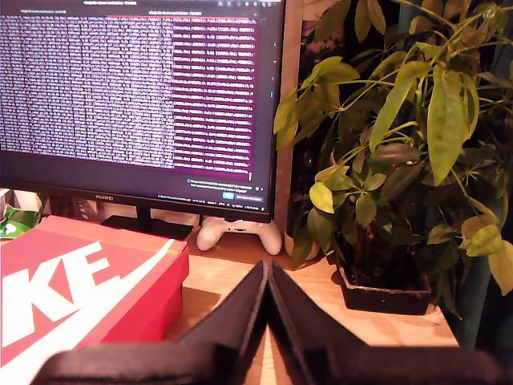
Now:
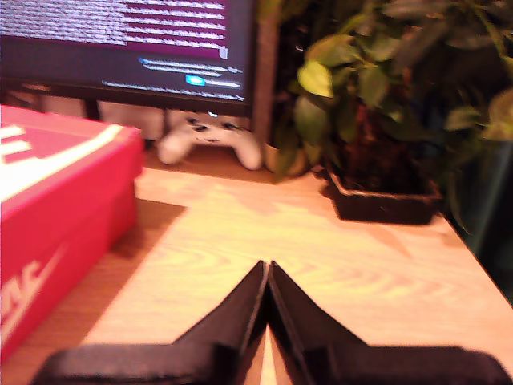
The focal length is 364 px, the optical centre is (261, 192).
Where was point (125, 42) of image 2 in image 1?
[175, 168]
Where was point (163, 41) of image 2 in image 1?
[204, 167]
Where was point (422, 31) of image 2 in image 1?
[401, 172]
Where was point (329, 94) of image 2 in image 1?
[332, 211]
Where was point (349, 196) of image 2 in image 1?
[352, 289]
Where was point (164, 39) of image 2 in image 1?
[205, 166]
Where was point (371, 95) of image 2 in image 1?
[363, 216]
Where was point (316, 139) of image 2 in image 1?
[324, 241]
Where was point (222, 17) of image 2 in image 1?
[248, 151]
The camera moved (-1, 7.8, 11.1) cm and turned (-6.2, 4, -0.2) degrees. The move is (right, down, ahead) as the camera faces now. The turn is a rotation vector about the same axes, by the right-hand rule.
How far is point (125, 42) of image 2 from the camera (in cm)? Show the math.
Match in image 1: (175, 168)
Lens distortion: small
Corrected for the turn = (175, 168) rotated by (6.2, -4, 0.2) degrees = (146, 127)
Disparity in y = 127 - 42 = 85 px
Pixels from centre = 127 - 192 = -65 px
Depth = (focal length * move down - pixels from centre * move ahead) / disparity = (364 * 7.8 - (-65) * 11.1) / 85 = (2839.2 - (-721.5)) / 85 = 3560.7 / 85 = 41.9 cm
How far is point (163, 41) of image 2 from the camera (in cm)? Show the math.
Match in image 1: (204, 167)
Lens distortion: small
Corrected for the turn = (204, 167) rotated by (6.2, -4, 0.2) degrees = (177, 126)
Disparity in y = 126 - 41 = 85 px
Pixels from centre = 126 - 192 = -66 px
Depth = (focal length * move down - pixels from centre * move ahead) / disparity = (364 * 7.8 - (-66) * 11.1) / 85 = (2839.2 - (-732.6)) / 85 = 3571.8 / 85 = 42.0 cm
